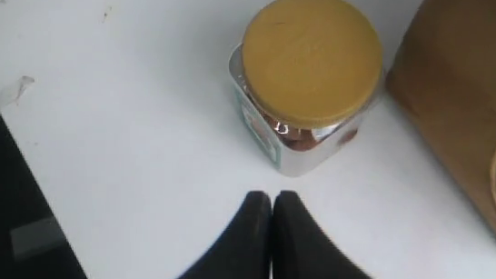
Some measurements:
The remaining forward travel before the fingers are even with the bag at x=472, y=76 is 18 centimeters.
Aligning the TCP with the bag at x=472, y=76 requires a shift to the right.
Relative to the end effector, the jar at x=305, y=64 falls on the right.
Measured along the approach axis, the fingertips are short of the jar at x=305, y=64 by 19 centimeters.
